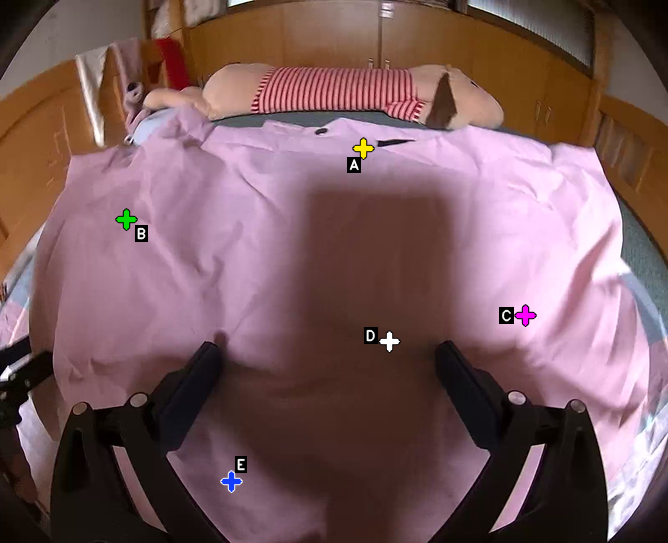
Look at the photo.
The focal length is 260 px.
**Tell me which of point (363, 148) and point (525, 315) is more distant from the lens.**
point (363, 148)

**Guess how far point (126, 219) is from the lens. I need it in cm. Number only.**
10.3

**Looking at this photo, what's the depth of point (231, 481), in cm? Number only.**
6.3

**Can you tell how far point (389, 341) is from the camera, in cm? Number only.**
9.3

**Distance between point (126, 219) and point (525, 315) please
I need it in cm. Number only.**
20.8

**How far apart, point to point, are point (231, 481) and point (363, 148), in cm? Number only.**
18.9

